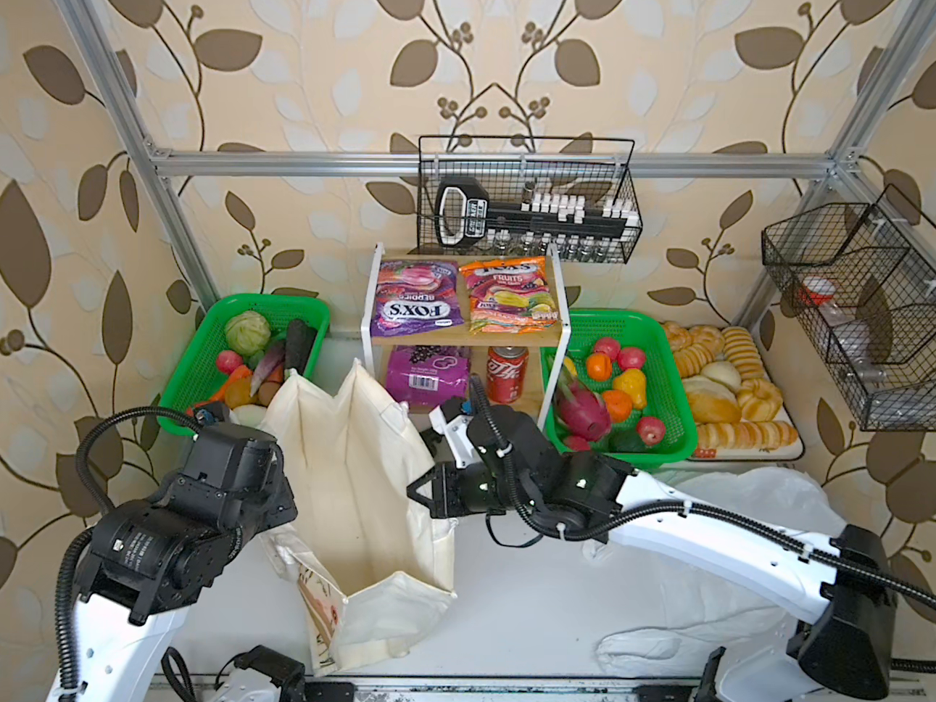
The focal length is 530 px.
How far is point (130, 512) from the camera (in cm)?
40.3
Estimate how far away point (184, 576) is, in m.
0.388
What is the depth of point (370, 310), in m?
0.768
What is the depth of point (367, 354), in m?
0.787
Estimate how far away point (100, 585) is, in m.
0.383
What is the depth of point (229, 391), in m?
1.070
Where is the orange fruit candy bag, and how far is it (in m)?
(501, 299), 0.770 m
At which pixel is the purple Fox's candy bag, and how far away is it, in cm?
(406, 301), 78.1 cm
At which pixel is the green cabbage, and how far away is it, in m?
(248, 333), 1.122 m
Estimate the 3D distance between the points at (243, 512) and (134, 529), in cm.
9.9
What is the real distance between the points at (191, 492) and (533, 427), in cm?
32.3
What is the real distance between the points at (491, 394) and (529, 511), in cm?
35.6
